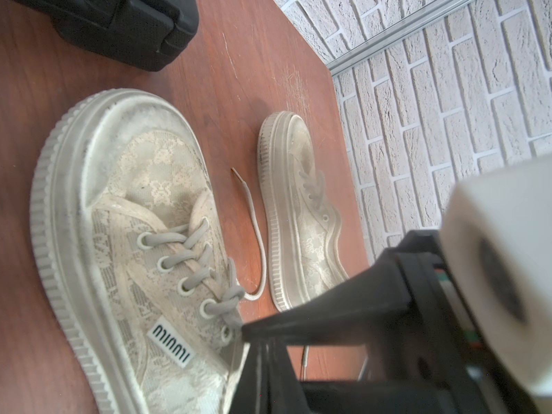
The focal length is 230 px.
From the gripper's perspective, how far above or below its aim is the black plastic case at (141, 32), in millimeters? 118 up
From the wrist camera, does the shoe at (304, 222) show up left or right of the gripper? right
Along the approach direction, how far must the gripper still advance to reach the black plastic case at (141, 32), in millimeters? 118
Would moving the gripper 400 mm in its pointing direction leave it still before the shoe at (304, 222)? Reply YES or NO. NO
Could you tell me how far to the left or right the black plastic case at (141, 32) is from the fingers, in millimeters? 81 left
